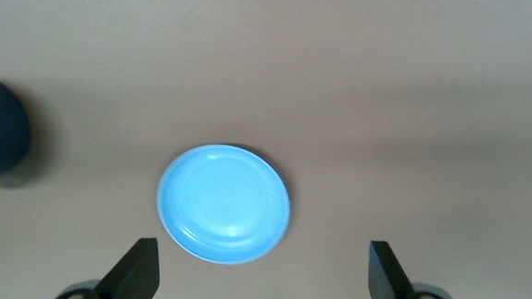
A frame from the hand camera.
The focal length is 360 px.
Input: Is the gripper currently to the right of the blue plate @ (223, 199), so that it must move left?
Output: yes
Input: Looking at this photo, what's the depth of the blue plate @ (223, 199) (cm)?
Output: 55.3 centimetres
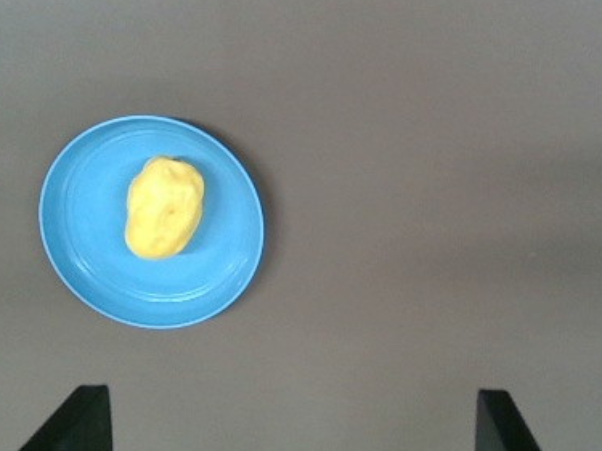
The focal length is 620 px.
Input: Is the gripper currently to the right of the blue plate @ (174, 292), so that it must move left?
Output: yes
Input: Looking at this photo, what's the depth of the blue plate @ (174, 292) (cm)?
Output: 57.7 centimetres
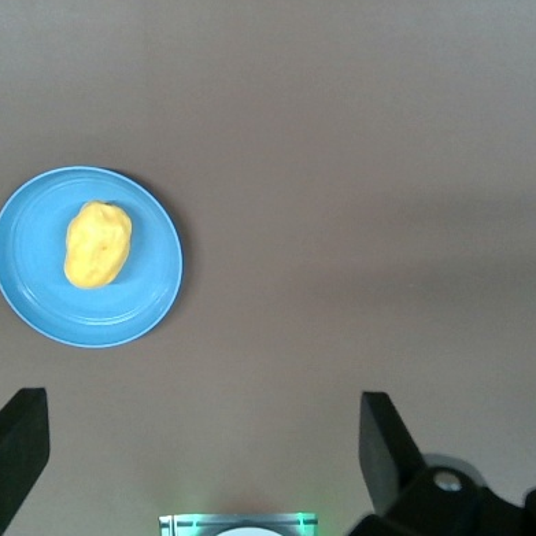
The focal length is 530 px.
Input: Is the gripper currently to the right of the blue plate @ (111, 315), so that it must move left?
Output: yes
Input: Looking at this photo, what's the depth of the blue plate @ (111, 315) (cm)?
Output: 57.8 centimetres
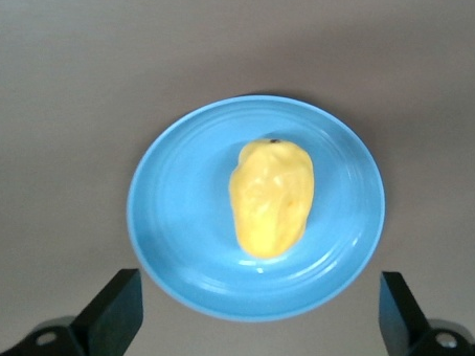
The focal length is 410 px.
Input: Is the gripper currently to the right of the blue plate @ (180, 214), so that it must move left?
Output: yes
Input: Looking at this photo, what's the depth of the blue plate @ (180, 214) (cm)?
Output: 32.1 centimetres
